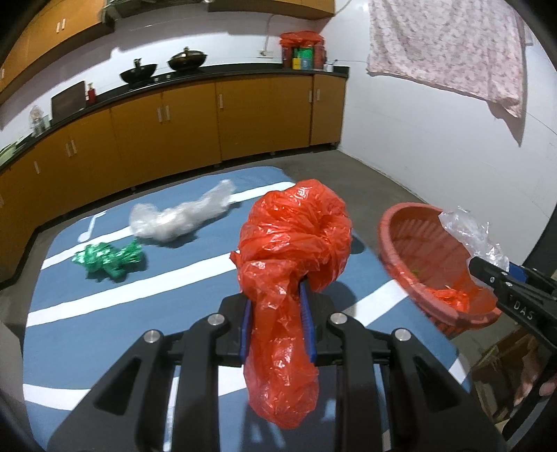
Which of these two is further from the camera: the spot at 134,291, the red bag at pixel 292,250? The spot at 134,291 is more distant.
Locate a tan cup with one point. I can't spot any tan cup.
